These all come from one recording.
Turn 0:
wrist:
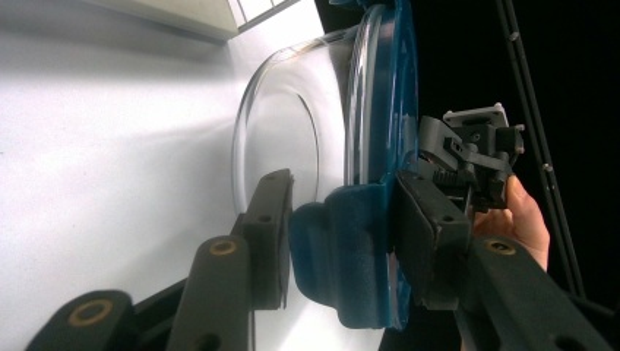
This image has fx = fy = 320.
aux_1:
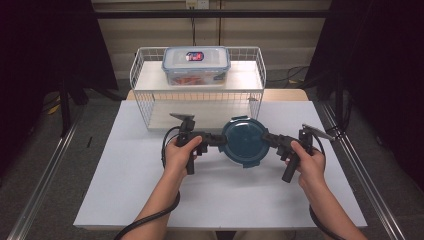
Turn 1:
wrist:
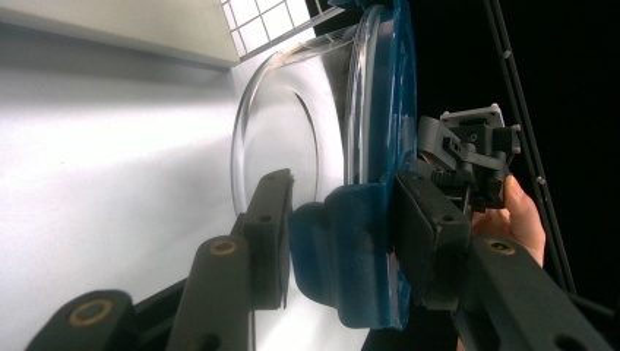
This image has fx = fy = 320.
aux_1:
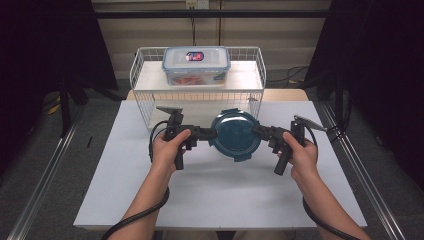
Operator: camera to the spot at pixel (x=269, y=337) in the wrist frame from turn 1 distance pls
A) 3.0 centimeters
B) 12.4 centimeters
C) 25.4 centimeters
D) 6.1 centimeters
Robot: C
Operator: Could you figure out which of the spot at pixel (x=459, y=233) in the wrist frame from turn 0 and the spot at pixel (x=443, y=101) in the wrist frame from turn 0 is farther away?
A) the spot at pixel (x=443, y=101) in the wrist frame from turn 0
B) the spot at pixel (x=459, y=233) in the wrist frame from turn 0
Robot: A
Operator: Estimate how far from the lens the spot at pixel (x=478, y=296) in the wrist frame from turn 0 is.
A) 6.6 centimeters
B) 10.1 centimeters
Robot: A
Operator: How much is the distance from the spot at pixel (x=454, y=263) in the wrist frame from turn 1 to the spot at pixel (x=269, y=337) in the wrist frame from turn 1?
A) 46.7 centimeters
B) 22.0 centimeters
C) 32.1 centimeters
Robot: B
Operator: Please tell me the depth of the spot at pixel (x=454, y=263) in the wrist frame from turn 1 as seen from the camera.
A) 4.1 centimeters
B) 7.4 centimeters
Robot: B
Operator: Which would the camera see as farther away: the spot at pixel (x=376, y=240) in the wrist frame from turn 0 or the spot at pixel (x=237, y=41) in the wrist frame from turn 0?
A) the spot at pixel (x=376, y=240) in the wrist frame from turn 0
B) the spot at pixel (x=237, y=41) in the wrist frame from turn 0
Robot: B
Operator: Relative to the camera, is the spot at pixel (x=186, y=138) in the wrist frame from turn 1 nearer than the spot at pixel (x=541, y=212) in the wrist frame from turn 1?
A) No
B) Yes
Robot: B
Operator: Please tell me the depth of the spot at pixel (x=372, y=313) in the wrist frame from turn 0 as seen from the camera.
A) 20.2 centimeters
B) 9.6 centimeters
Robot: B
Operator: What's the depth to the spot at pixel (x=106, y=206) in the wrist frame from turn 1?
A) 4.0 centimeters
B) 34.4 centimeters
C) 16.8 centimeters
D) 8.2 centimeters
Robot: C
